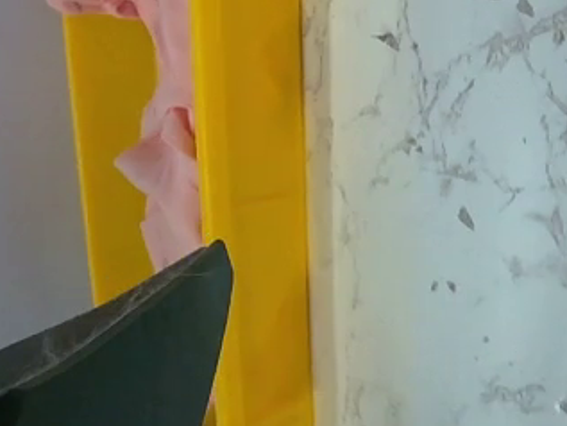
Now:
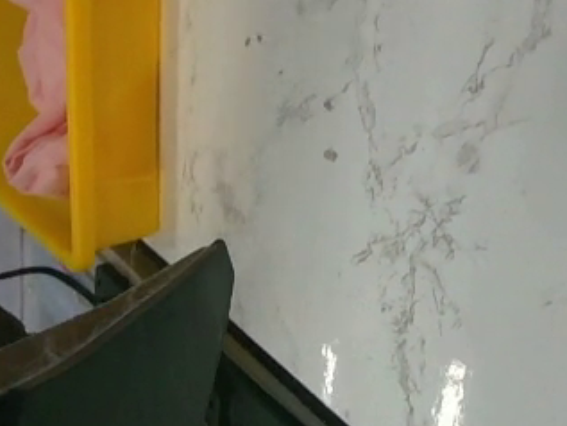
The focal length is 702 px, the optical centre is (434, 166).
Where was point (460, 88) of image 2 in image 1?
out of view
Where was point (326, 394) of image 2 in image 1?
out of view
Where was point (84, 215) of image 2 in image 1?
out of view
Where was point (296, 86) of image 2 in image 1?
[511, 365]
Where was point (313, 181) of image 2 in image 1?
out of view
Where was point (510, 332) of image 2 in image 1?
out of view
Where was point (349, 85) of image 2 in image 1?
out of view
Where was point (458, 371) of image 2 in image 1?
out of view
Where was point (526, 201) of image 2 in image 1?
out of view
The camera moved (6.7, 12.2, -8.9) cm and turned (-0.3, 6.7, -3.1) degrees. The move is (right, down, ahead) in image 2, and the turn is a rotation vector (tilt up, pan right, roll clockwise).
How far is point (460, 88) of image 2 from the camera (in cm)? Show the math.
Same point in image 1: out of view, so can't triangulate
Depth ≈ 29.3 cm
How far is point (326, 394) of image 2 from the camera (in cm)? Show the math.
Same point in image 1: out of view, so can't triangulate
Depth ≈ 38.5 cm
